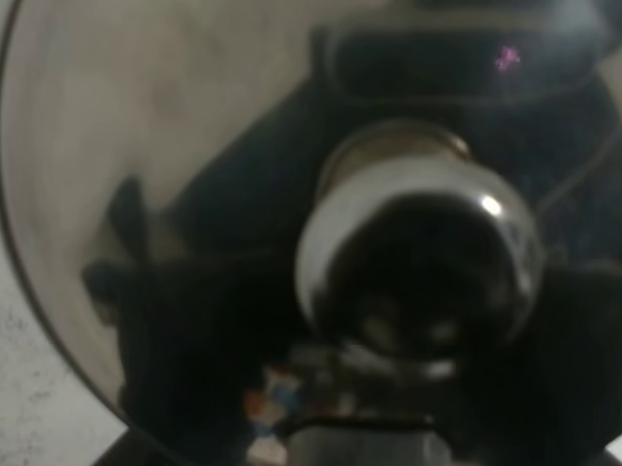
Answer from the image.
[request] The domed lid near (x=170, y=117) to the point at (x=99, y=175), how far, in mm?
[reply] Just about 8mm.
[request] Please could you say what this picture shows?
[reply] It shows a blurry close-up of a round, reflective object that looks like a lid, with a shiny knob on it.
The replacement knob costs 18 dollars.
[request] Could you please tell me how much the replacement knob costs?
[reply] The replacement knob costs 18 dollars.
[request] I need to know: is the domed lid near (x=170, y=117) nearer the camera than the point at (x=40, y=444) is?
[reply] yes
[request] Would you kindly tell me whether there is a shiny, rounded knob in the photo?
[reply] Yes, there is.
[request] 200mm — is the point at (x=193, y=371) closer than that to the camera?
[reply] yes
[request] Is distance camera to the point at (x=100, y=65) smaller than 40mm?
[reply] no
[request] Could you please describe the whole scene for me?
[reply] A blurry close-up shows a round, glossy surface, likely a lid, with a shiny rounded knob on it. Dark shapes are reflected across the surface, along with a small pinkish spot and a patch of orange, white and blue. A pale, speckled surface is visible at the left edge.
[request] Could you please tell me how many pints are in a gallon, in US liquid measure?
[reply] There are 8 pints in a US gallon.
